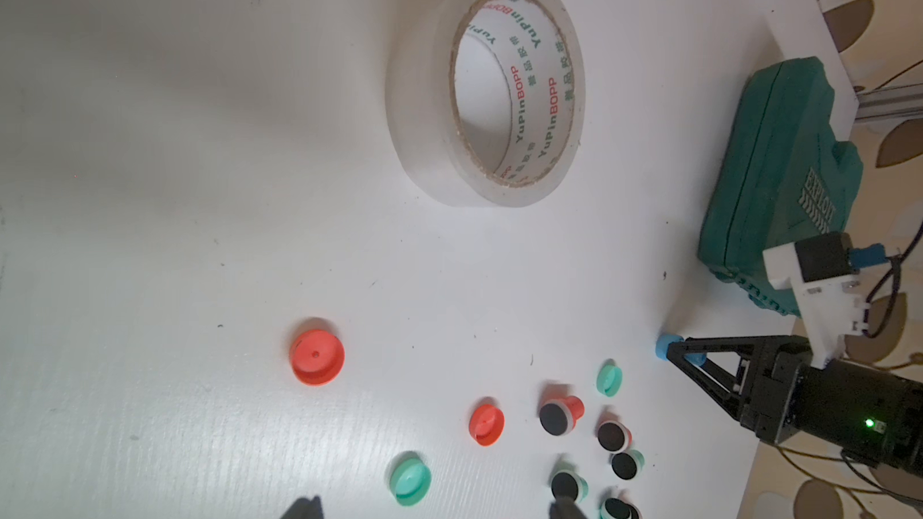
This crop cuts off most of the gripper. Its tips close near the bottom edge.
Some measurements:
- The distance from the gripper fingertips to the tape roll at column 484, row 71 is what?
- The gap is 21.8 cm.
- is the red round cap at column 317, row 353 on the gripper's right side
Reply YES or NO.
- NO
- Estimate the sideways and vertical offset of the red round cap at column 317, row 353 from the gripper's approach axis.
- The gripper should go 6.1 cm left and 2.2 cm down.
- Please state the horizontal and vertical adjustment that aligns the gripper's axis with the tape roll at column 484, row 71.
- To center the tape roll at column 484, row 71 on the tool axis, the gripper moves 2.8 cm right and 9.9 cm up.
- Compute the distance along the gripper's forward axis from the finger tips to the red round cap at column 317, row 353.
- Around 10.1 cm forward.
